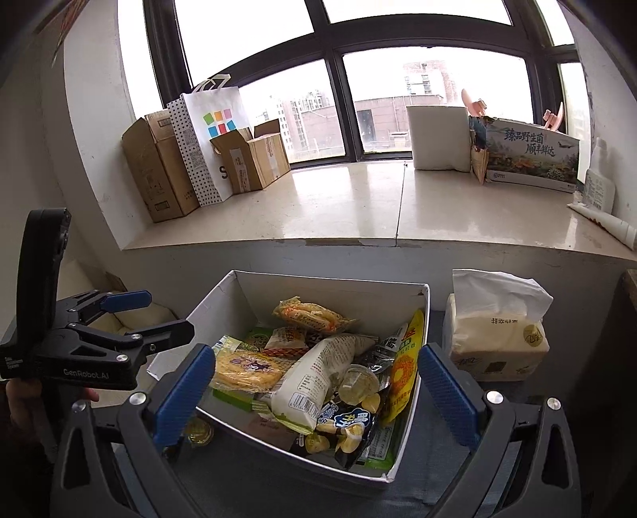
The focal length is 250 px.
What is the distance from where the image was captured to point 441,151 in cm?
51.1

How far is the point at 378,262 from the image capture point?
0.358 meters

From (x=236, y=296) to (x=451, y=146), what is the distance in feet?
1.995

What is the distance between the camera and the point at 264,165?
0.714 meters

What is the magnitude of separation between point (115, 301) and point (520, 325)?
1.449 feet

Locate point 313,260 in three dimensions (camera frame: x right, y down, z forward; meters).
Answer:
(-0.001, -0.026, 0.401)

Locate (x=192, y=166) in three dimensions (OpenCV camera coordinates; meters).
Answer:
(-0.398, -0.359, 0.674)

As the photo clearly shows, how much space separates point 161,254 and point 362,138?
74.6 cm

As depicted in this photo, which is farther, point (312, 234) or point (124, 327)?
point (124, 327)

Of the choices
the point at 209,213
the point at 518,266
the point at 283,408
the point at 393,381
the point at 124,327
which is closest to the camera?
the point at 283,408

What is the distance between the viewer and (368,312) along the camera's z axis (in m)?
0.304

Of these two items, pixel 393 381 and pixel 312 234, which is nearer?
pixel 393 381

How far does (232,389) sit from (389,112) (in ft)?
2.837

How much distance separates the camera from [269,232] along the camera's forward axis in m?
0.438

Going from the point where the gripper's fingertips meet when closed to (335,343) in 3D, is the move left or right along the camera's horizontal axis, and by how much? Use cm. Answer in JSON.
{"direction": "right", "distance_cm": 2.6}

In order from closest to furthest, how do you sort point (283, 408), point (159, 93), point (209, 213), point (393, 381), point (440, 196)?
point (283, 408) → point (393, 381) → point (440, 196) → point (209, 213) → point (159, 93)

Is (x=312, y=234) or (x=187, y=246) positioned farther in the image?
(x=187, y=246)

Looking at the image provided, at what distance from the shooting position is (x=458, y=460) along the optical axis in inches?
7.01

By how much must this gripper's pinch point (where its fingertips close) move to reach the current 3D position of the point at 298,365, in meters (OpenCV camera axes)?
(-0.018, 0.060, 0.122)

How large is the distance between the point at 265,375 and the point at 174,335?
119 mm

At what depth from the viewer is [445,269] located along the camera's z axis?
31.8 centimetres

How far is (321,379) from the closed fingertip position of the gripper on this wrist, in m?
0.133

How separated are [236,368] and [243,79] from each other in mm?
983

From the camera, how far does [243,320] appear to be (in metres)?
0.401

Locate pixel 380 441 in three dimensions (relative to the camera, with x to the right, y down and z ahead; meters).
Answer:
(0.072, 0.181, 0.217)

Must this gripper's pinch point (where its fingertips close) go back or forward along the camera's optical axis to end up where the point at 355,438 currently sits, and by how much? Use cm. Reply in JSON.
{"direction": "forward", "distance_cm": 6.4}

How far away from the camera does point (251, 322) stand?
1.365 ft
